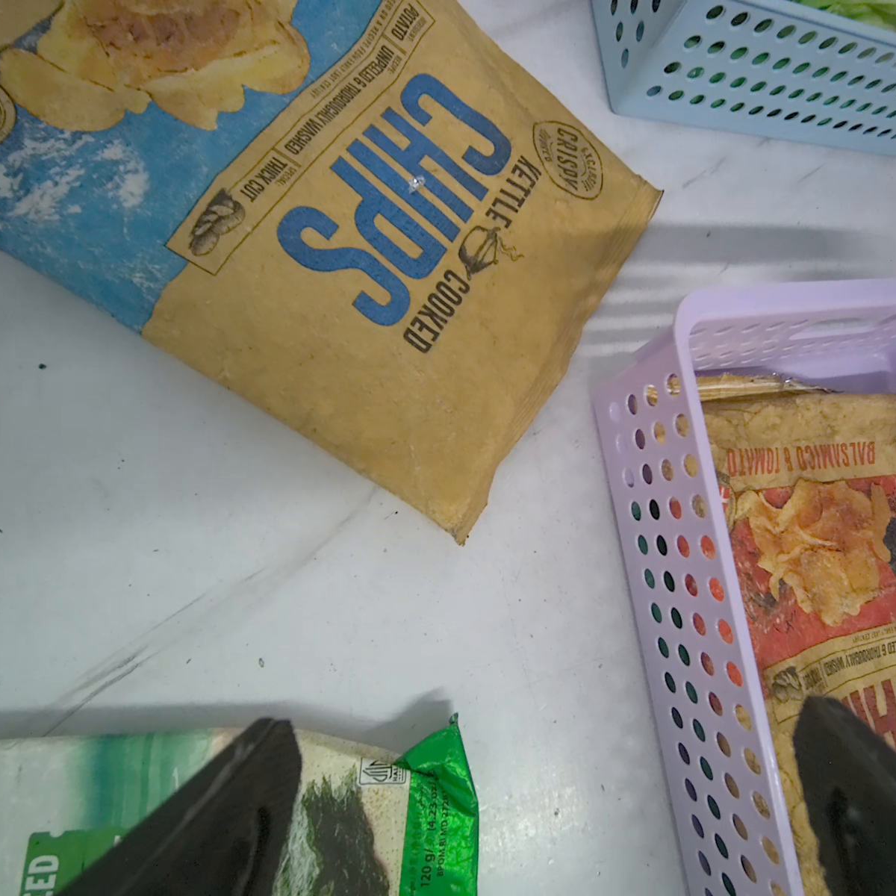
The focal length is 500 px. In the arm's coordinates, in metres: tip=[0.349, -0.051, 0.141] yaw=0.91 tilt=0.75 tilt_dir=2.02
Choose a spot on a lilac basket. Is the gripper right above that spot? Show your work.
Lilac basket: at (862, 299)
Going straight down, the gripper lands at: (403, 635)
Offset right in the picture ≈ 0.175 m
Offset up in the picture ≈ 0.130 m
Picture right, in the arm's axes = (cos(yaw), sin(yaw)) = (cos(0.91), sin(0.91)) = (0.614, 0.790)
Picture up, in the arm's axes = (-sin(yaw), cos(yaw)) = (-0.790, 0.614)
Move = offset right · picture right + offset up · picture up = 0.175 · (0.614, 0.790) + 0.130 · (-0.790, 0.614) = (0.005, 0.218) m
New position = tip + move = (0.349, -0.051) + (0.005, 0.218) = (0.354, 0.167) m
Length of the move = √(0.005² + 0.218²) = 0.218 m
Lined up (within 0.02 m)? 0.218 ≥ 0.02, so no
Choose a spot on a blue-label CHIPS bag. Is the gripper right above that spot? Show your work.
Blue-label CHIPS bag: at (318, 256)
Going straight down, the gripper lands at: (403, 635)
Offset right in the picture ≈ -0.041 m
Offset up in the picture ≈ 0.137 m
Picture right, in the arm's axes = (cos(yaw), sin(yaw)) = (cos(0.91), sin(0.91)) = (0.614, 0.790)
Picture up, in the arm's axes = (-sin(yaw), cos(yaw)) = (-0.790, 0.614)
Move = offset right · picture right + offset up · picture up = -0.041 · (0.614, 0.790) + 0.137 · (-0.790, 0.614) = (-0.133, 0.052) m
New position = tip + move = (0.349, -0.051) + (-0.133, 0.052) = (0.216, 0.001) m
Length of the move = √((-0.133)² + 0.052²) = 0.143 m
Lined up (within 0.02 m)? 0.143 ≥ 0.02, so no
